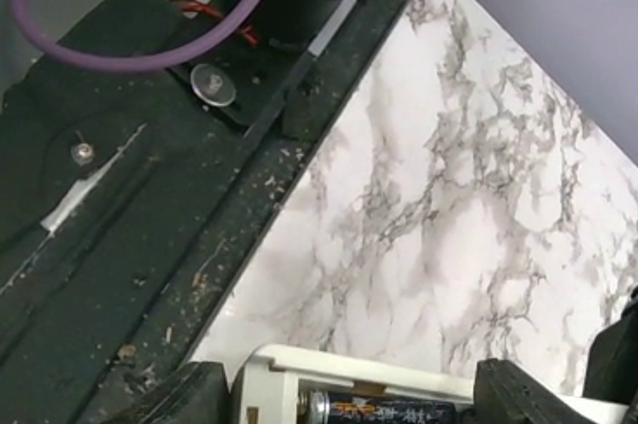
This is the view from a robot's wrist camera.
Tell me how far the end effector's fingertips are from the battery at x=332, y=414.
about 0.4 inches
